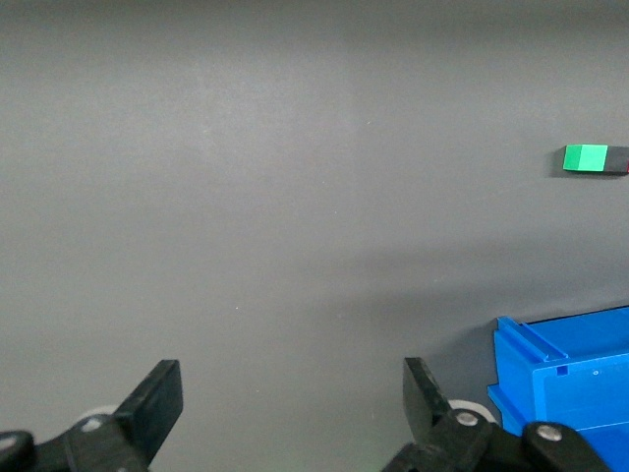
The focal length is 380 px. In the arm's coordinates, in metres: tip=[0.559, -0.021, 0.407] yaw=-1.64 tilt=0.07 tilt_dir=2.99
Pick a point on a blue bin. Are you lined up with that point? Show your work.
Blue bin: pixel (562, 368)
Where the gripper would land: (312, 239)
Error right in the picture: about 0.294 m
Error up in the picture: about -0.136 m
Picture right, in the arm's axes = (cos(yaw), sin(yaw)) = (cos(-1.64), sin(-1.64)) = (-0.069, -0.998)
Picture up, in the arm's axes = (-sin(yaw), cos(yaw)) = (0.998, -0.069)
Move = error right * picture right + error up * picture up = 0.294 * (-0.069, -0.998) + (-0.136) * (0.998, -0.069) = (-0.156, -0.284) m
Target = tip + move = (0.559, -0.021) + (-0.156, -0.284) = (0.403, -0.305) m
Length of the move = sqrt((-0.156)^2 + (-0.284)^2) = 0.324 m
Lined up (within 0.02 m)? 0.324 >= 0.02, so no
